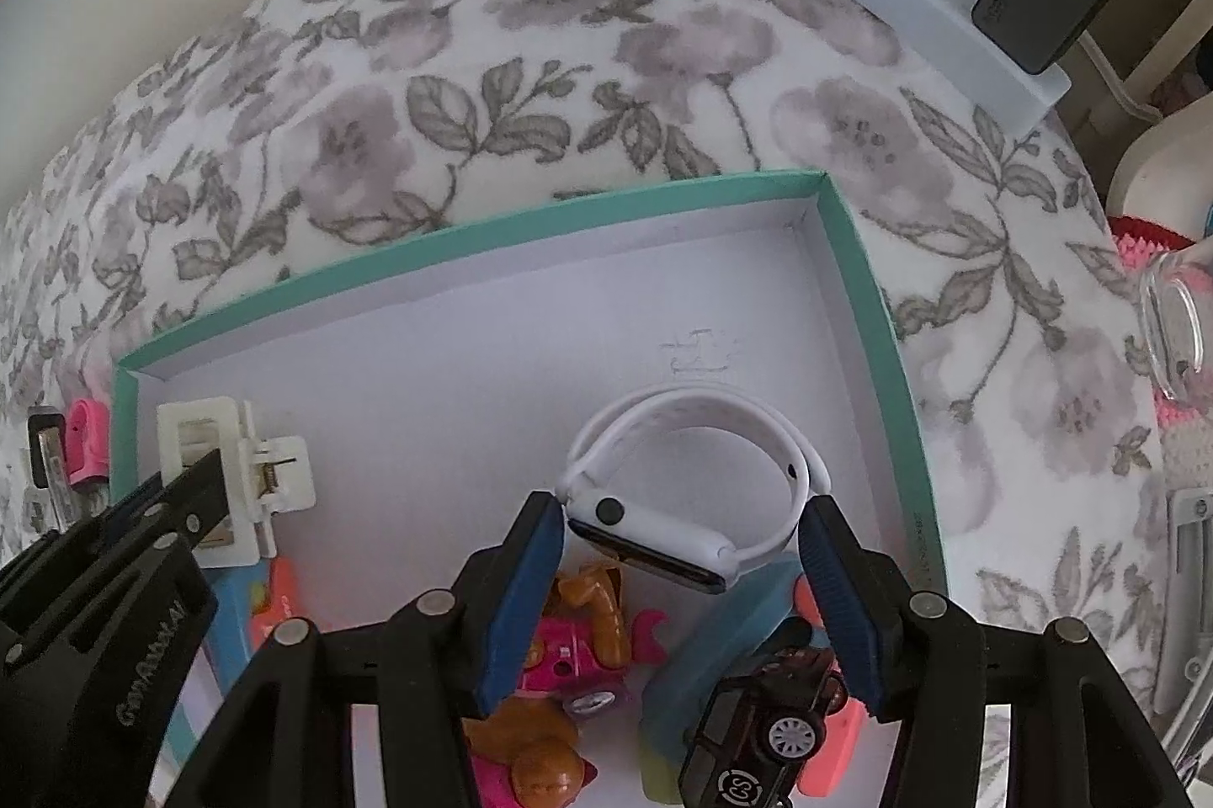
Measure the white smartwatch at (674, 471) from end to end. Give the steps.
Physical span ≈ 5.5 cm
Edge pixels: (600, 411), (778, 554)
Apparent span = √((778 - 600)² + (554 - 411)²) = 228 px
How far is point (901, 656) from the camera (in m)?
0.07
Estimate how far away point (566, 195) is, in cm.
16.9
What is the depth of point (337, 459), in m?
0.14
